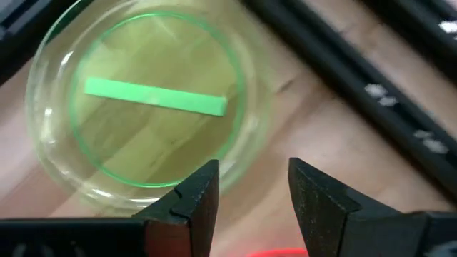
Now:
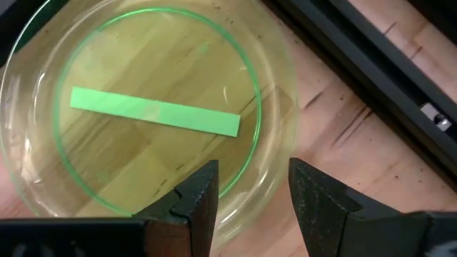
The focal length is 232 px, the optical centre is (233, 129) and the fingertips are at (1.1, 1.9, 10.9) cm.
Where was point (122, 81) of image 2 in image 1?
[127, 71]
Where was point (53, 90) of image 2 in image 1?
[71, 79]
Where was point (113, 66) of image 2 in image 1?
[120, 59]
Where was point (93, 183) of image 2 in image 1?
[99, 155]
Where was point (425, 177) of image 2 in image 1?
[379, 147]
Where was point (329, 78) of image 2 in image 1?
[299, 68]
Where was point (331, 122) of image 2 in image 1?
[300, 104]
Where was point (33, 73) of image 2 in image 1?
[57, 61]
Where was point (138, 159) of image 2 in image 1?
[139, 135]
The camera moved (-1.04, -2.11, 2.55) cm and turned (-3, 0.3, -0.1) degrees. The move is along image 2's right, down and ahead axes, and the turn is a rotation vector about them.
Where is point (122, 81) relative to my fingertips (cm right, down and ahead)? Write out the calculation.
Match in image 1: (127, 71)
Lens distortion: small
With the camera's turn undone = (127, 71) rotated by (3, -0.3, 0.1) degrees = (124, 58)
Disparity in y = 58 - 81 = -23 px
Pixels from centre = 58 - 129 = -71 px
Depth = (focal length · move down - pixels from centre · move ahead) / disparity = (232 · (-2.11) - (-71) · 2.55) / (-23) = (-489.52 - (-181.05)) / (-23) = -308.47 / (-23) = 13.4 cm
Right of the camera = (x - centre x) · depth / focal length = (122 - 233) · 13.4 / 232 = -6.4 cm
Down from the camera = (y - centre y) · depth / focal length = (81 - 129) · 13.4 / 232 = -2.8 cm
Offset = (right, down, depth) - fingertips = (-6.4, -2.8, 13.4) - (1.1, 1.9, 10.9) = (-7.5, -4.7, 2.5) cm
Between the fingers? no
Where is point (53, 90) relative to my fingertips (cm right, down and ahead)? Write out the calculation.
Match in image 1: (71, 79)
Lens distortion: small
With the camera's turn undone = (71, 79) rotated by (3, -0.3, 0.1) degrees = (67, 66)
Disparity in y = 66 - 90 = -24 px
Pixels from centre = 66 - 129 = -63 px
Depth = (focal length · move down - pixels from centre · move ahead) / disparity = (232 · (-2.11) - (-63) · 2.55) / (-24) = (-489.52 - (-160.65)) / (-24) = -328.87 / (-24) = 13.7 cm
Right of the camera ≈ -10.8 cm
Down from the camera ≈ -2.3 cm
Offset = (right, down, depth) - fingertips = (-10.8, -2.3, 13.7) - (1.1, 1.9, 10.9) = (-11.9, -4.2, 2.8) cm
Between the fingers? no
